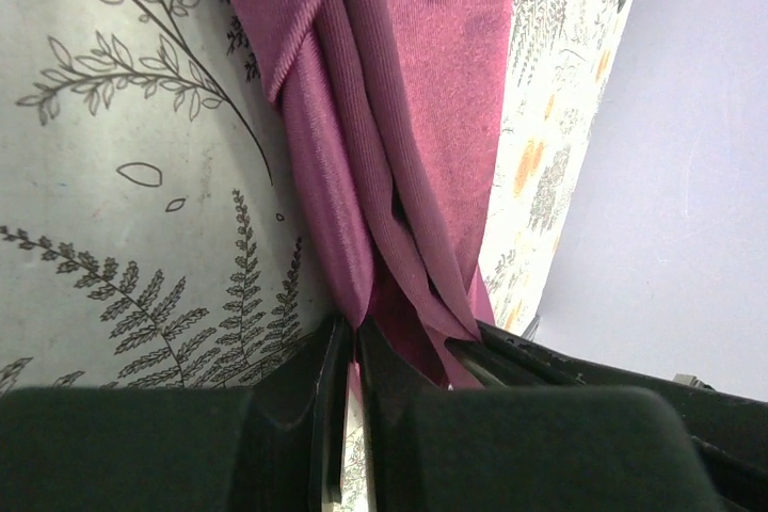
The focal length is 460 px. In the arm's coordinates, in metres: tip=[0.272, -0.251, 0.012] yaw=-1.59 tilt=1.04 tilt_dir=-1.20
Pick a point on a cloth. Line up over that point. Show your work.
Cloth: at (395, 162)
Where the gripper would land: (335, 313)
Offset right in the image ≈ 0.004 m
Offset up in the image ≈ 0.053 m
Image right, in the arm's axes = (cos(yaw), sin(yaw)) = (cos(-1.59), sin(-1.59)) = (-0.019, -1.000)
Image up, in the arm's axes = (-sin(yaw), cos(yaw)) = (1.000, -0.019)
Move = offset right · image right + offset up · image up = 0.004 · (-0.019, -1.000) + 0.053 · (1.000, -0.019) = (0.053, -0.005) m
New position = tip + move = (0.272, -0.251) + (0.053, -0.005) = (0.325, -0.256) m
Length of the move = √(0.053² + (-0.005)²) = 0.053 m
Lined up before moving (within 0.02 m)? 0.053 ≥ 0.02, so no
